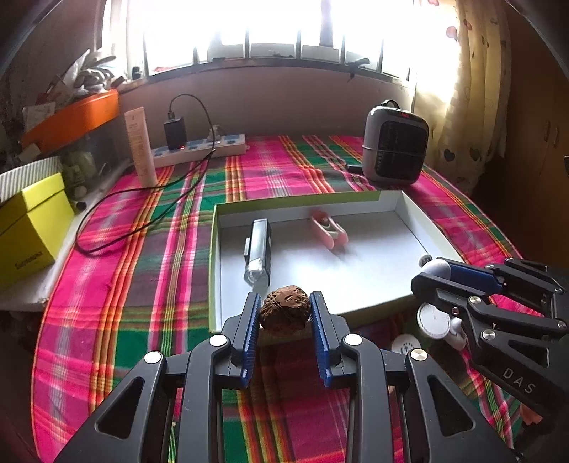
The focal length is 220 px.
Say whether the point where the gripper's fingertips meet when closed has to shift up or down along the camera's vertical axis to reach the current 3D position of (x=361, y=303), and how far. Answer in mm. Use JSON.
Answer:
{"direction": "down", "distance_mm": 20}

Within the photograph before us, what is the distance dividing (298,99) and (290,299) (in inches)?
23.32

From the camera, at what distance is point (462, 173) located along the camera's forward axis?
632 mm

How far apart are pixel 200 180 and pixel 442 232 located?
39.5cm

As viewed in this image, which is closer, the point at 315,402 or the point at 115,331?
the point at 315,402

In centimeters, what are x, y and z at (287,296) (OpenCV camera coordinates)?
(0.1, 2.6, 10.4)

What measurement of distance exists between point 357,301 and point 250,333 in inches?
5.04

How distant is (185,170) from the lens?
38.1 centimetres

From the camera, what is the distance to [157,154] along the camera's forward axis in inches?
15.76

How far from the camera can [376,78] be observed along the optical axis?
51.2 centimetres

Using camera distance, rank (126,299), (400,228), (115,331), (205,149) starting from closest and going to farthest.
(115,331) < (126,299) < (400,228) < (205,149)

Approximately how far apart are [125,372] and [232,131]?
1.911 ft

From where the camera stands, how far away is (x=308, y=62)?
1.498ft

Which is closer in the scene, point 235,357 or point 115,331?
point 235,357

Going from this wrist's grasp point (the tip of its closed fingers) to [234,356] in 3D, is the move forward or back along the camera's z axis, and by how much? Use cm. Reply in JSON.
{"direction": "back", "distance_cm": 5.8}

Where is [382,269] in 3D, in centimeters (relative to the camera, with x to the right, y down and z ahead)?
(10.2, 2.8, 21.1)

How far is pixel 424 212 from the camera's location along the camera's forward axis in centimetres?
29.7

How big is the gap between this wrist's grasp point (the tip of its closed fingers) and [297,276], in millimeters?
75

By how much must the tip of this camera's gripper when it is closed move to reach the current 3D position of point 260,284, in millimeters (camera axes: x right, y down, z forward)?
(-21, 3, 61)

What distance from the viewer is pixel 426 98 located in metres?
0.51

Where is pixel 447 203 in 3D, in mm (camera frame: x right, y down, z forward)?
(304, -71, 324)

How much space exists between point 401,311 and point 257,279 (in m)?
0.13

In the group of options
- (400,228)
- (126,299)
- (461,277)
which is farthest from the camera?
(400,228)

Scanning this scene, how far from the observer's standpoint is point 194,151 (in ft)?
1.31

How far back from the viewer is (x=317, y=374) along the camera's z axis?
139mm

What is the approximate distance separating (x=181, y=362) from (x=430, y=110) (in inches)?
34.53

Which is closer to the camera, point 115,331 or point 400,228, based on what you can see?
point 115,331
